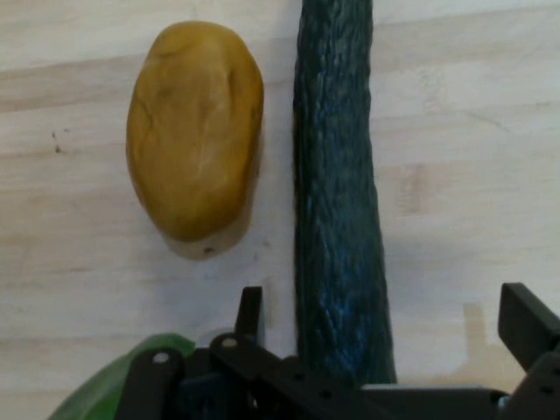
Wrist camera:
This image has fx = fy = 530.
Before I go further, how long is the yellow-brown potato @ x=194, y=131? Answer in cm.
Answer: 9.0
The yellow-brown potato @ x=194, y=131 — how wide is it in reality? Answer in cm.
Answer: 5.3
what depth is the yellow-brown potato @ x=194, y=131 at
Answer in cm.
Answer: 20.4
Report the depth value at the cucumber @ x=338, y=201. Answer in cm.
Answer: 21.0
